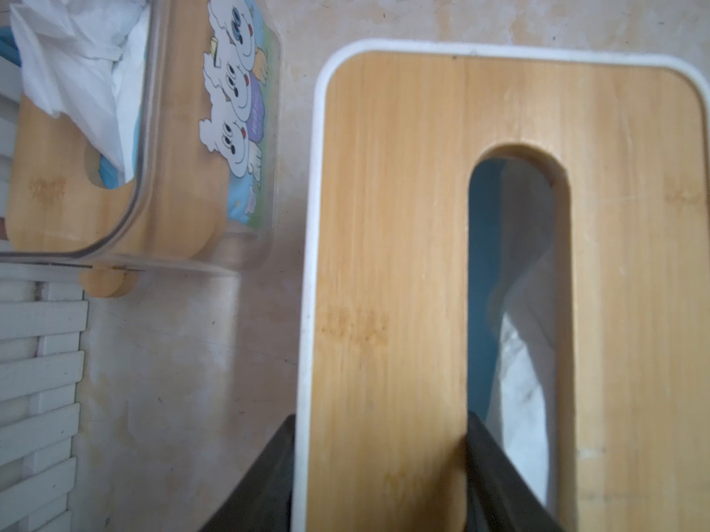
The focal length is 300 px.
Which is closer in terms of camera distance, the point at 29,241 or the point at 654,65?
the point at 654,65

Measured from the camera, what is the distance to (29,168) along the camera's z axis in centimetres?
15.9

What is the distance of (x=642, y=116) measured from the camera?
7.9cm

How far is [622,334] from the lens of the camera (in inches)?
2.92

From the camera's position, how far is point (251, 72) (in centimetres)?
17.2

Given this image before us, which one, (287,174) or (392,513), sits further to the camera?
(287,174)

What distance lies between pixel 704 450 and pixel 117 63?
0.264m

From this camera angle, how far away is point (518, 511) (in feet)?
0.186

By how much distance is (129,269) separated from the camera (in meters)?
0.153

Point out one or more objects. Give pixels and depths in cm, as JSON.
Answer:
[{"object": "lid", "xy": [389, 231], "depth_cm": 8.2}, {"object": "tissue pack", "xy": [522, 369], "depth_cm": 8.4}]

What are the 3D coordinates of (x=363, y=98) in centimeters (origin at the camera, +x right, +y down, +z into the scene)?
(0.3, -4.6, 8.7)

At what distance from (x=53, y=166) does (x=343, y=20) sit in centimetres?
19.1

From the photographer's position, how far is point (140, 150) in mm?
102

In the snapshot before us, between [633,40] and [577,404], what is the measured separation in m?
0.238

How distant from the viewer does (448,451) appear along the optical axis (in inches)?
2.89

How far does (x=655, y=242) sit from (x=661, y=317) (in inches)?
0.76

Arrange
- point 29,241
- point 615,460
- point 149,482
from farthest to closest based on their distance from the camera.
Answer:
point 149,482 > point 29,241 > point 615,460

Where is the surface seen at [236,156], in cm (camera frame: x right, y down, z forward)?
(-6.0, -5.2, 15.7)
